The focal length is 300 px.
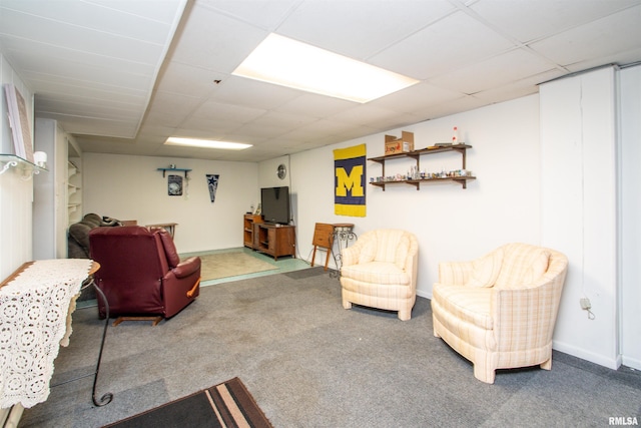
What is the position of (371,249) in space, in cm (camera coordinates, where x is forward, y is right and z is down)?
(395, 67, 47)

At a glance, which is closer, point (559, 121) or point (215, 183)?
point (559, 121)

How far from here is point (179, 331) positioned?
2.99m

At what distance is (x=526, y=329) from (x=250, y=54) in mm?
2803

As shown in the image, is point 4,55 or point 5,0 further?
point 4,55

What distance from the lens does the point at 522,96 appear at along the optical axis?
9.62ft

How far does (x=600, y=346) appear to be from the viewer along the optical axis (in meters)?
2.34

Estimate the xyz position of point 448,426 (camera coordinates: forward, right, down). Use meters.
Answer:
(1.70, 0.73, 1.22)

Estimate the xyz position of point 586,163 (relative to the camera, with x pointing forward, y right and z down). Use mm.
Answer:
(2371, 2123, -400)

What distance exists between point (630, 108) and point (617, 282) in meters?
1.34

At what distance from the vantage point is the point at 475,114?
3.33 metres

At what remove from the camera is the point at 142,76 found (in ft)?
7.17

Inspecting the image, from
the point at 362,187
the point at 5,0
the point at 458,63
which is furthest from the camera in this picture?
the point at 362,187

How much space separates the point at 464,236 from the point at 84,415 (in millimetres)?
3672

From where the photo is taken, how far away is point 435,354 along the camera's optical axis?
2494 millimetres

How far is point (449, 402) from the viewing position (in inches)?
75.1

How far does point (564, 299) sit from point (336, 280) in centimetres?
292

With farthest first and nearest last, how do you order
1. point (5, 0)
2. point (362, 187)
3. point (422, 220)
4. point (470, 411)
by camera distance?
point (362, 187), point (422, 220), point (470, 411), point (5, 0)

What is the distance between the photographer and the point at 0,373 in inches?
51.9

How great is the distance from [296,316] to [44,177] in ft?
10.2

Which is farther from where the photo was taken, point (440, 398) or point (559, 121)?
point (559, 121)

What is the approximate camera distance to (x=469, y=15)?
165 cm

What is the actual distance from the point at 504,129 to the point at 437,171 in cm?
83
